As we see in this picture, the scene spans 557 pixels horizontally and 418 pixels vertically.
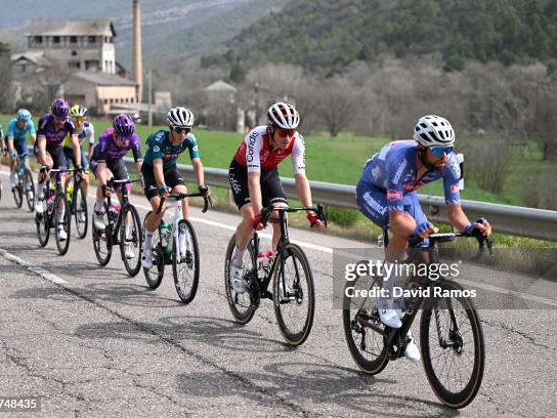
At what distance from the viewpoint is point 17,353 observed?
1228 centimetres

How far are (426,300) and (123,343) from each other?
11.5 ft

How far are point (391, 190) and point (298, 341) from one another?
7.81 feet

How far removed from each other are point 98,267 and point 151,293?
9.28 ft

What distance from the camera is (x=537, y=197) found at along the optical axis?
7640 centimetres

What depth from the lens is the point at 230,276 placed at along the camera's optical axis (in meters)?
14.3

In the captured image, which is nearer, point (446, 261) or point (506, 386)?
point (506, 386)

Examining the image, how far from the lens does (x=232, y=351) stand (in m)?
12.5

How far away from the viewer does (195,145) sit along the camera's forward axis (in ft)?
55.9

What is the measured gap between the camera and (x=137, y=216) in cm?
1832

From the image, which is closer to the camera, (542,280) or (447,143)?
(447,143)

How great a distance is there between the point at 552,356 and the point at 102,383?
3.29 m

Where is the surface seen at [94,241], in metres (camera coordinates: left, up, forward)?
(2.19, -0.38, 20.13)

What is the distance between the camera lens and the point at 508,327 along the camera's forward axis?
13681mm

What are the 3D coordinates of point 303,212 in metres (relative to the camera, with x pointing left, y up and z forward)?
(-0.43, -0.06, 28.86)

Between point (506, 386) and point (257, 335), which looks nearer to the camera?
point (506, 386)

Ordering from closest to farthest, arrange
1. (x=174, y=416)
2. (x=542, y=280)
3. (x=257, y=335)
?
(x=174, y=416) < (x=257, y=335) < (x=542, y=280)

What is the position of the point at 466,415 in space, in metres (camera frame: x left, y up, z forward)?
(-1.07, -1.18, 9.68)

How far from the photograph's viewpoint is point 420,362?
12064 millimetres

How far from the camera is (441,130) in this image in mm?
10096

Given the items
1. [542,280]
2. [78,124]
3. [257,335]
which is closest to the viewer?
[257,335]

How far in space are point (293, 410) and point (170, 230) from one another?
7.11 metres

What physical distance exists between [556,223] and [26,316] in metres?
5.37
